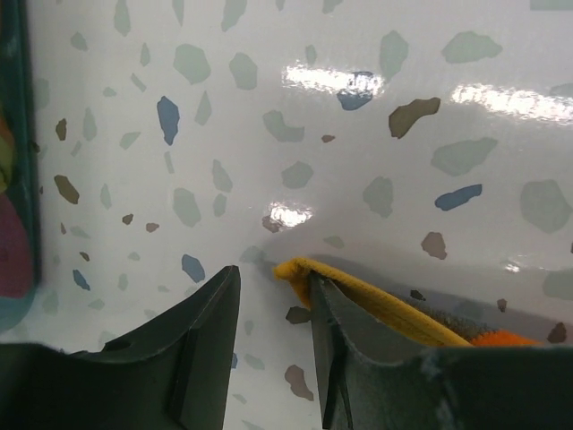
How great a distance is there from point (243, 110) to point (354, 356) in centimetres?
11.5

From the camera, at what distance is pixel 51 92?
18.8 centimetres

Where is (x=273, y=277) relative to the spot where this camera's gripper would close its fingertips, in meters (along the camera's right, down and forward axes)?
(0.000, 0.003, 0.012)

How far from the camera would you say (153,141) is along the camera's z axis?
170 mm

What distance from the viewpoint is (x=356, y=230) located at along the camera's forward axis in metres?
0.142

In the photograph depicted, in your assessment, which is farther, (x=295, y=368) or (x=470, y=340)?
(x=295, y=368)

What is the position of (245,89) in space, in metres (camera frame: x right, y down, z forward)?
(-0.020, -0.054, 0.146)

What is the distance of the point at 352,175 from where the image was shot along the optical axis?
138mm

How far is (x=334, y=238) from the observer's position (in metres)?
0.146

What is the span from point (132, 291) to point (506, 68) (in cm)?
20.2

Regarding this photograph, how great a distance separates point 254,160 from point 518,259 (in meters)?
0.108

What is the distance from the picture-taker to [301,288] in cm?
15.5

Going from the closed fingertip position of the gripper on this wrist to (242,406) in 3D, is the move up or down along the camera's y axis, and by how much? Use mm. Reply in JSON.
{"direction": "down", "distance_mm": 76}

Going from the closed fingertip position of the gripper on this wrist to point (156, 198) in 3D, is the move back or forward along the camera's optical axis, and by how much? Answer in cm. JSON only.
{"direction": "forward", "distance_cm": 2.8}

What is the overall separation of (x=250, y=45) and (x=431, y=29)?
0.227ft

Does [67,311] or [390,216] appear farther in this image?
[67,311]

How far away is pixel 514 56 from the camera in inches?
4.36

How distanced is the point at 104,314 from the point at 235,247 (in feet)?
0.353

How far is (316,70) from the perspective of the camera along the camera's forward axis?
0.440ft

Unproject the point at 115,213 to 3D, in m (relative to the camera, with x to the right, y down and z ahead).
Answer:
(-0.097, -0.002, 0.189)

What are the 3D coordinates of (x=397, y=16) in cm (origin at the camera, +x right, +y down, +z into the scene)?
(3.6, -7.0, 12.0)

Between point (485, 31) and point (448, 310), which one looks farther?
point (448, 310)

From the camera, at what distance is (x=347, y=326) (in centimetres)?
8.5

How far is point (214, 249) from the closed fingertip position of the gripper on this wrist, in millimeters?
38

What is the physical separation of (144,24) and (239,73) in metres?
0.054

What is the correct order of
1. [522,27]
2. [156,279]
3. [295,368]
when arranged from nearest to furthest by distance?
[522,27], [295,368], [156,279]

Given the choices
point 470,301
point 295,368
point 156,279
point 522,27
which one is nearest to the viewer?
point 522,27
